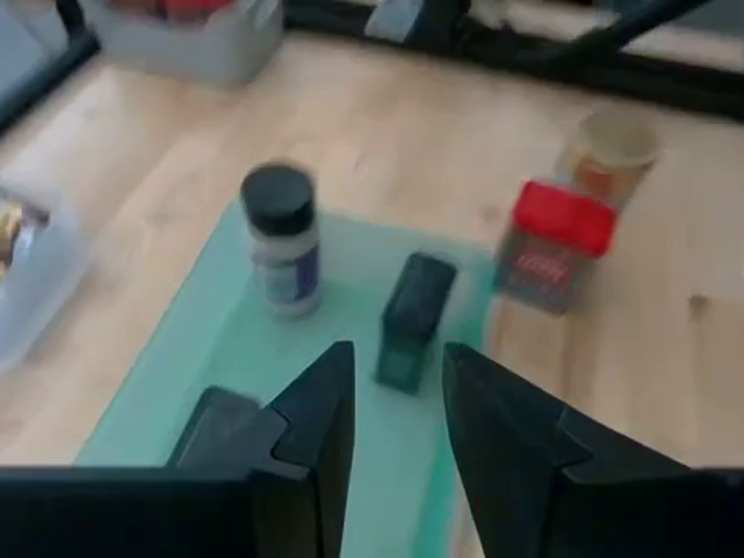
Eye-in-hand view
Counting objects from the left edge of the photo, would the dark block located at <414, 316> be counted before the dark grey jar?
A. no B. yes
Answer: A
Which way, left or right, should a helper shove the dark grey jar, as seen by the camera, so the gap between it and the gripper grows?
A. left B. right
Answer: A
